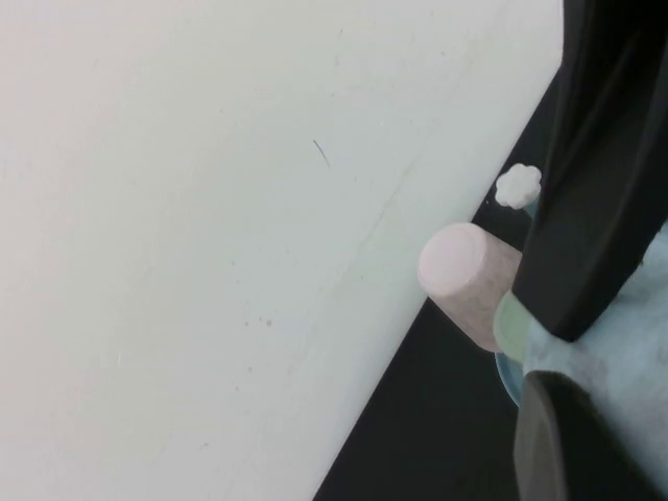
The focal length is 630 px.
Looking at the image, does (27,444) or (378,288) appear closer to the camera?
(27,444)

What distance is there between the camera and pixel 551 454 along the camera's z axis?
0.093 metres

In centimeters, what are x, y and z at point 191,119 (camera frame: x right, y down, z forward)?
(-10.6, -10.1, 46.8)

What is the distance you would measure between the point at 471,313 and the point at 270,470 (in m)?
0.250

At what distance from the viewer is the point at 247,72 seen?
0.487 metres

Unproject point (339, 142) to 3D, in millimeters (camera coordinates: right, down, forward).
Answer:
(3, -99, 551)

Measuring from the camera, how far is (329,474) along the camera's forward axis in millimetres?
630

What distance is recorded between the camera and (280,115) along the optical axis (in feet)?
1.675

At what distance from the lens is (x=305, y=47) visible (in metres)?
0.511

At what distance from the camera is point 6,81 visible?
0.396m

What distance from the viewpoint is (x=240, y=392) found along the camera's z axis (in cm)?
54.4

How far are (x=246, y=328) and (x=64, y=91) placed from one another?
0.229m

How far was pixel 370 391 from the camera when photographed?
636 millimetres

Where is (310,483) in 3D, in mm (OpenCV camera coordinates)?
(-25, 218, 611)

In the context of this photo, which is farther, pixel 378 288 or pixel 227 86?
pixel 378 288

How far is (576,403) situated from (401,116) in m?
0.511

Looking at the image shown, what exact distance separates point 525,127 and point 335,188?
0.258m

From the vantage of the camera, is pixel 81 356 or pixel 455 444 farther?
pixel 455 444

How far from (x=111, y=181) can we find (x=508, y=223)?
0.383 metres

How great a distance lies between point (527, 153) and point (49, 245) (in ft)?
1.551

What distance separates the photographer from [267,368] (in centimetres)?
55.6
